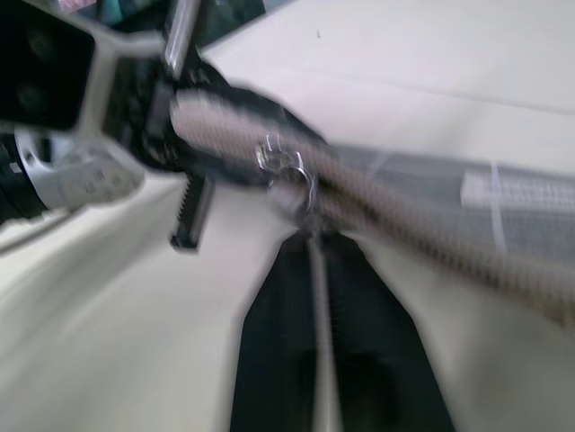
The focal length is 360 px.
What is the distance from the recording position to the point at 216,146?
0.304 ft

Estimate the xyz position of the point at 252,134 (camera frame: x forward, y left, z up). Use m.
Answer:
(0.083, 0.007, 0.019)

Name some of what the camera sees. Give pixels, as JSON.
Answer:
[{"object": "zipper ring", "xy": [286, 172]}]

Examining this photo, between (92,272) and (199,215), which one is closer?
(199,215)

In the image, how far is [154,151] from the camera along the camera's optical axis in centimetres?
13.2

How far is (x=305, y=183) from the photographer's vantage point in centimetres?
7.9

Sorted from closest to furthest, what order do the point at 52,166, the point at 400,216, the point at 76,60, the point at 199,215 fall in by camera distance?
the point at 400,216, the point at 76,60, the point at 199,215, the point at 52,166

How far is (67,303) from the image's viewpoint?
0.235 metres

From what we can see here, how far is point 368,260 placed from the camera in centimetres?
7.1

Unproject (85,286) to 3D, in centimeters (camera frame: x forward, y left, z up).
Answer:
(24.2, 13.6, -4.9)

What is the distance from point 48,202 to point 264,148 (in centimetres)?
20.1

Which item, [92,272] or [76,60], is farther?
[92,272]

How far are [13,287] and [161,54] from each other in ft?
0.793

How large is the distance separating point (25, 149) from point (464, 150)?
25.8 cm

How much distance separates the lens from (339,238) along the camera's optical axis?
7.4cm

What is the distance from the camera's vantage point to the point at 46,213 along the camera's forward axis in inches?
9.16

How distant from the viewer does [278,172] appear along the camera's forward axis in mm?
80

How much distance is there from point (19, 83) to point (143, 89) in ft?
0.117
